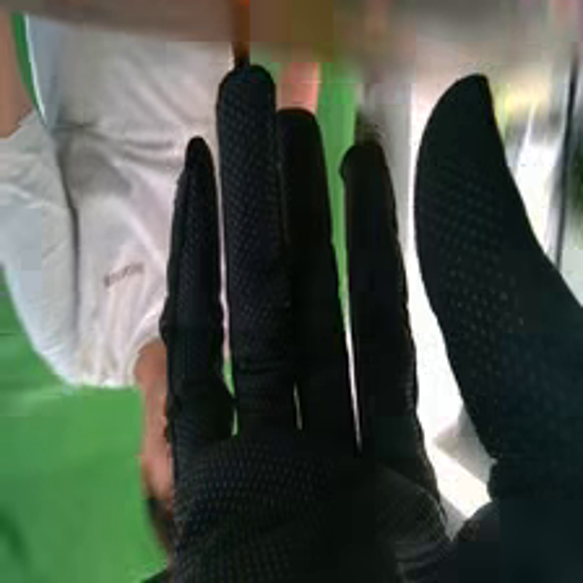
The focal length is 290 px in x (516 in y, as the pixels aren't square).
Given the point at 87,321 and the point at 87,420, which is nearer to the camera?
the point at 87,321

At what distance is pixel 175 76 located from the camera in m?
0.556

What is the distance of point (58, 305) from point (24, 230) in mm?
88

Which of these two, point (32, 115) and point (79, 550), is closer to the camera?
point (32, 115)

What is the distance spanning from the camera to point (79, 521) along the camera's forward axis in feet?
3.587

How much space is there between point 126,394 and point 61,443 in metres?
0.218

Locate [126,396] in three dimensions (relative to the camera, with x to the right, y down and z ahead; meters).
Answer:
(-0.663, 0.238, 1.152)

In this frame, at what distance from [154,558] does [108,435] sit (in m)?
0.381

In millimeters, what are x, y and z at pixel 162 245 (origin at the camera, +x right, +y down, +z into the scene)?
(-273, -51, 607)

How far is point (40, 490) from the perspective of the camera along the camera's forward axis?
3.340 ft

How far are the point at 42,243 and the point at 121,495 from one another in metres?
0.888

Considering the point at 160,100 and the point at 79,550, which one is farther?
the point at 79,550

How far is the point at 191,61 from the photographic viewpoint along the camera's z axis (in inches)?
22.14

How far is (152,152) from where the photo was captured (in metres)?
0.568

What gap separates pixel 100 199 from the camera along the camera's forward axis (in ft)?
1.779

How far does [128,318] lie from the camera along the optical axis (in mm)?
597

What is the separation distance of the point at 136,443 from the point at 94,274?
2.556ft

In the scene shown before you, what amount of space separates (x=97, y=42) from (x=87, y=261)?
0.218 m

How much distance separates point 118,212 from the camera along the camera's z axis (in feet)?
1.838

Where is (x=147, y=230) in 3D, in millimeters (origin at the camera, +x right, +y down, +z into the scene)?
(-296, -67, 589)

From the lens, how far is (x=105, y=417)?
111.6 centimetres
